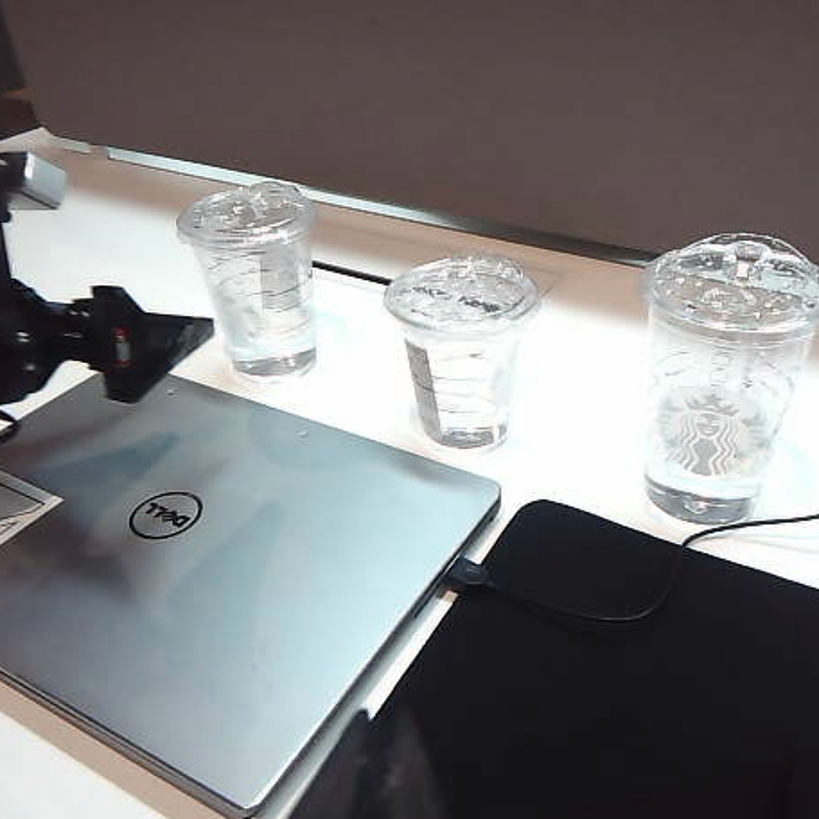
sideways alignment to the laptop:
14.4 cm left.
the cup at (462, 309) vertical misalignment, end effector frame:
11.1 cm down.
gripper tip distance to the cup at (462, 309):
40.4 cm.
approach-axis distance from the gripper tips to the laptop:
27.0 cm.
